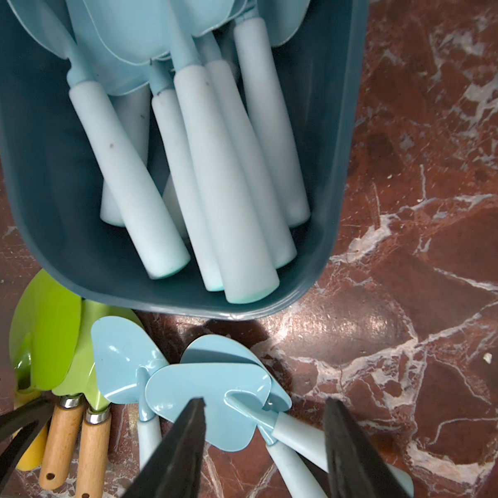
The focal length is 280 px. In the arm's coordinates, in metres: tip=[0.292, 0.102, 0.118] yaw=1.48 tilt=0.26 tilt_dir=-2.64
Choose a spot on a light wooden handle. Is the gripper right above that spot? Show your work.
Light wooden handle: at (65, 422)
Going straight down, the gripper lands at: (288, 284)
Offset right in the image ≈ -0.188 m
Offset up in the image ≈ -0.125 m
Image right, in the arm's axes = (cos(yaw), sin(yaw)) = (cos(1.48), sin(1.48)) = (0.091, 0.996)
Image up, in the arm's axes = (-sin(yaw), cos(yaw)) = (-0.996, 0.091)
Move = offset right × image right + offset up × image up = -0.188 × (0.091, 0.996) + (-0.125) × (-0.996, 0.091) = (0.107, -0.199) m
Goal = tip + move = (0.292, 0.102) + (0.107, -0.199) = (0.399, -0.097) m
Length of the move = √(0.107² + (-0.199)²) = 0.226 m
Lined up (within 0.02 m)? 0.226 ≥ 0.02, so no
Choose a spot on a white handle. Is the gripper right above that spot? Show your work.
White handle: at (159, 246)
Going straight down, the gripper lands at: (288, 284)
Offset right in the image ≈ -0.070 m
Offset up in the image ≈ 0.036 m
Image right, in the arm's axes = (cos(yaw), sin(yaw)) = (cos(1.48), sin(1.48)) = (0.091, 0.996)
Image up, in the arm's axes = (-sin(yaw), cos(yaw)) = (-0.996, 0.091)
Move = offset right × image right + offset up × image up = -0.070 × (0.091, 0.996) + 0.036 × (-0.996, 0.091) = (-0.042, -0.066) m
Goal = tip + move = (0.292, 0.102) + (-0.042, -0.066) = (0.250, 0.036) m
Length of the move = √((-0.042)² + (-0.066)²) = 0.078 m
Lined up (within 0.02 m)? 0.078 ≥ 0.02, so no
